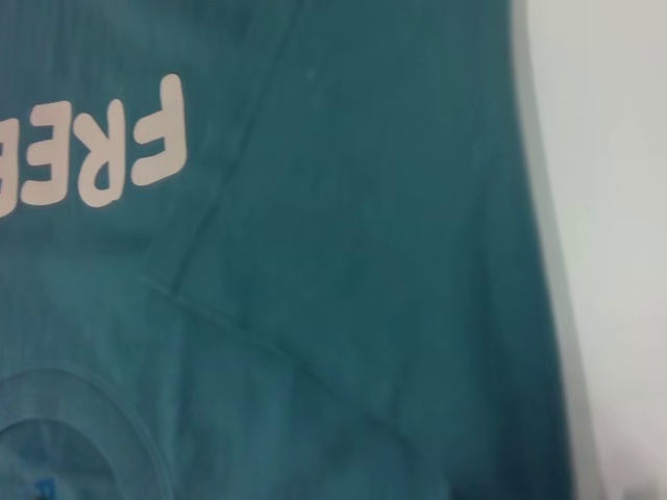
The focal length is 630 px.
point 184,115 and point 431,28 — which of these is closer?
point 431,28

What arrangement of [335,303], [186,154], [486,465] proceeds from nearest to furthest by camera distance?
[486,465] < [335,303] < [186,154]

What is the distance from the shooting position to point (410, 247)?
0.766 ft

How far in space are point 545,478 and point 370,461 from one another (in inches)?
2.39

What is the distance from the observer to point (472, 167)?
226 mm

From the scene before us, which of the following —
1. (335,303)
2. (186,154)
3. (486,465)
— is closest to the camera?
(486,465)

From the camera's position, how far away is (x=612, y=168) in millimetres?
208

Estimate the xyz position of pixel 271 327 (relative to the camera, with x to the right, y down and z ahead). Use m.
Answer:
(-0.028, 0.030, 0.257)

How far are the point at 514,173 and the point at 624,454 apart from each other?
0.318ft

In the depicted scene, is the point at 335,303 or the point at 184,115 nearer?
the point at 335,303

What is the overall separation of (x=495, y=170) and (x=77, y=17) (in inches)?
9.73

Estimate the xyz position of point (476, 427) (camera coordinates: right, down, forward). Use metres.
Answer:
(0.046, 0.059, 0.214)

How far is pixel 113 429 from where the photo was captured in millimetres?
291

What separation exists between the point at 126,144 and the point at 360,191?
0.438 ft

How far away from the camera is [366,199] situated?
0.802 ft

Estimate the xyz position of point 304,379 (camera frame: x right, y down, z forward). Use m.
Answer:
(-0.014, 0.049, 0.246)

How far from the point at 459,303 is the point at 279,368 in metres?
0.077

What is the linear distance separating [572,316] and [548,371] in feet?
0.065

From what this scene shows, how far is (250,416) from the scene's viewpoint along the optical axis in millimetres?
255

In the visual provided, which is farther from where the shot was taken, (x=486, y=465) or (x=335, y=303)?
(x=335, y=303)

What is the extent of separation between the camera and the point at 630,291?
20.2 centimetres

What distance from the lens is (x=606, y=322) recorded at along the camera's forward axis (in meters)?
0.204

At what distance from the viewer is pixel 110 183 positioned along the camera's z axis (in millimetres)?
315
